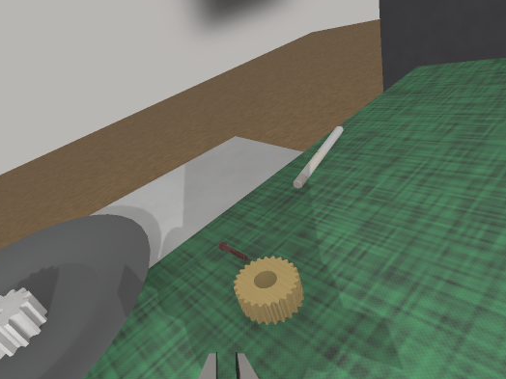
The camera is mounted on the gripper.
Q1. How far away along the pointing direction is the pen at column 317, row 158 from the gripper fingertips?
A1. 14.9 centimetres

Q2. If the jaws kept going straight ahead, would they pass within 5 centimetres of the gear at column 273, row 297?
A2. yes

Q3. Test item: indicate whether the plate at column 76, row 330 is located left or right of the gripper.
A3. left

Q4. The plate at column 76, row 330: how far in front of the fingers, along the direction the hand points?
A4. 6.6 centimetres

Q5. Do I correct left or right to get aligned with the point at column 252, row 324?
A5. right

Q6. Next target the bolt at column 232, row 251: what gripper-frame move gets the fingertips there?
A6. right by 0.7 centimetres; up by 4.0 centimetres; forward by 8.1 centimetres

